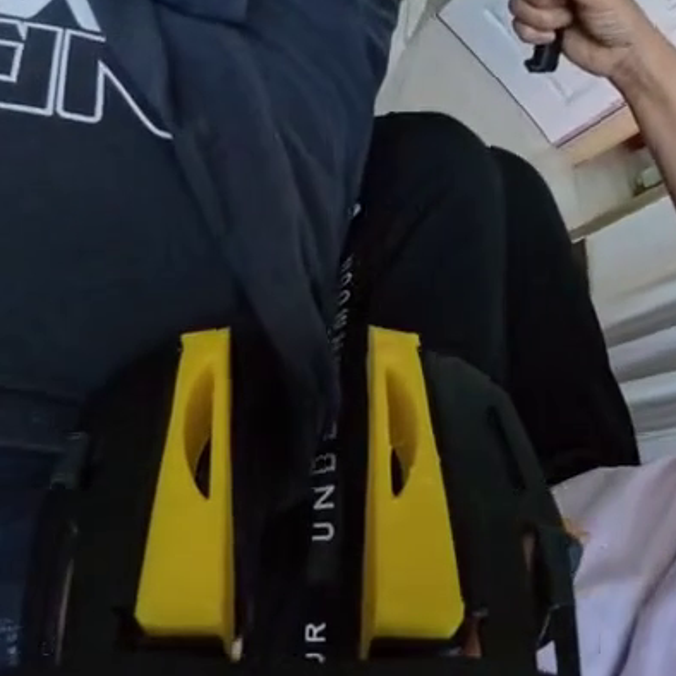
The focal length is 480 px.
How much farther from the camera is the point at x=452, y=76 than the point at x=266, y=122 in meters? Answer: 1.886 m.
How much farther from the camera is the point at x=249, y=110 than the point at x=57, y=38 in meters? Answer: 0.058 m.
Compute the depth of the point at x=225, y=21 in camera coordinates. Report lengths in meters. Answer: 0.227 m.
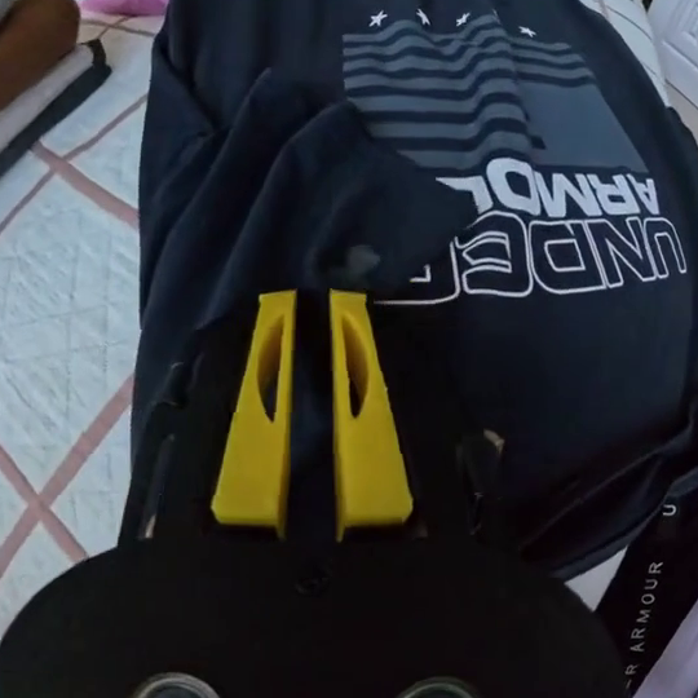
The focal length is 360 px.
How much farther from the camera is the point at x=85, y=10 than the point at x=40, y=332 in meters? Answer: 0.114 m.
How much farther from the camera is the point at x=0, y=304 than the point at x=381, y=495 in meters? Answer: 0.132 m.
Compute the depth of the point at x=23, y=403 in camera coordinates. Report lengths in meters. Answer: 0.188 m.
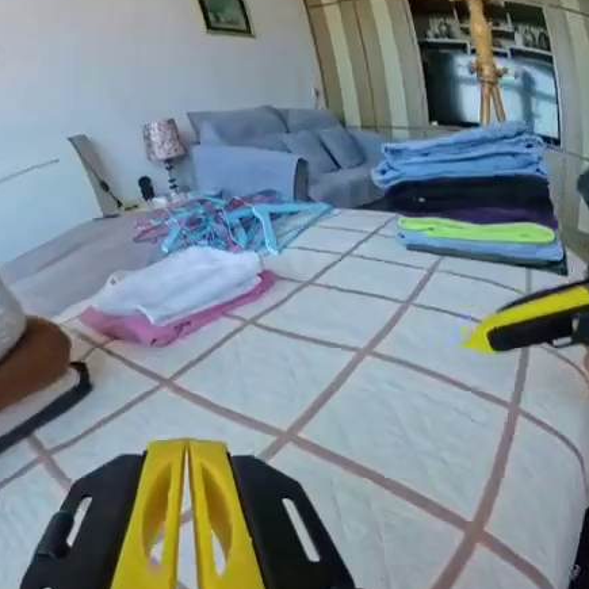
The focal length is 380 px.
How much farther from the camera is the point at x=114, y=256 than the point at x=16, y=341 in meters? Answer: 0.872 m.
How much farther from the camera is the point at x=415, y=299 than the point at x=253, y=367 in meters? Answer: 0.187 m.
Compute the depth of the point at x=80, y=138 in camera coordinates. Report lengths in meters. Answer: 2.288 m.
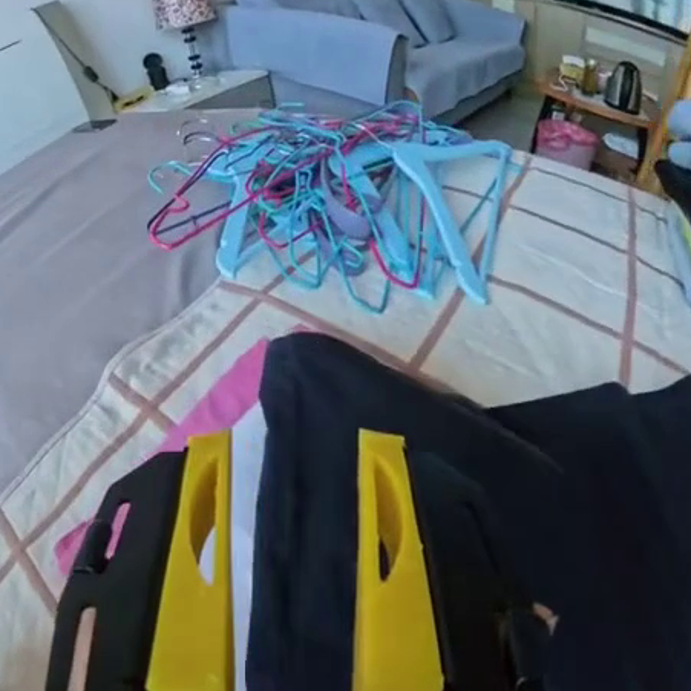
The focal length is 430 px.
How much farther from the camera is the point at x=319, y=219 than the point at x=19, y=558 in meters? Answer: 0.253 m.
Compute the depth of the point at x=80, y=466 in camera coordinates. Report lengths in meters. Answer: 0.307 m.
